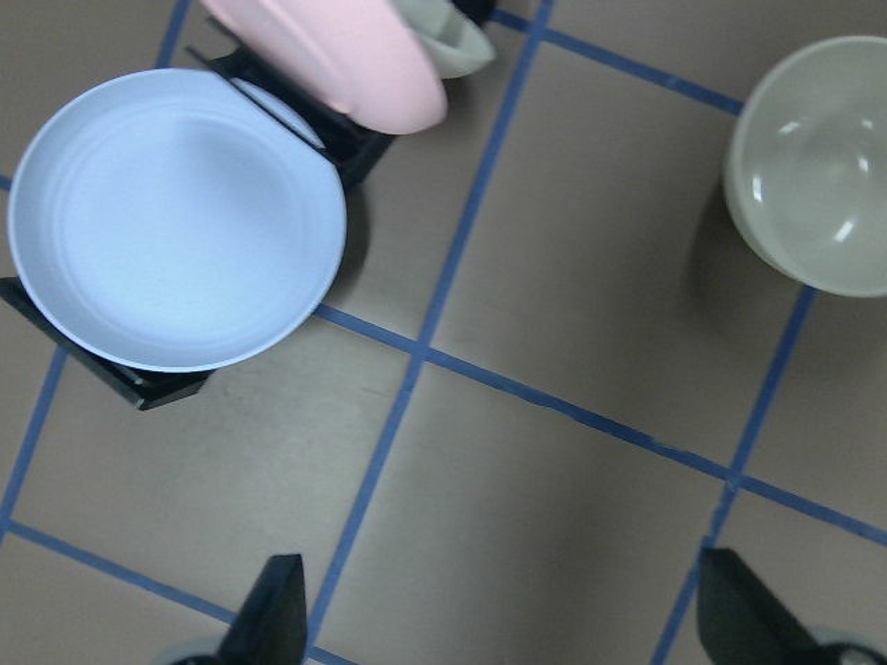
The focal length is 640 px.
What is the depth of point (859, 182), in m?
0.44
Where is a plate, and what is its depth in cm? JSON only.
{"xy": [176, 225], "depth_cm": 44.7}
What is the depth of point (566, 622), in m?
0.47
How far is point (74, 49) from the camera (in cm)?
45.8
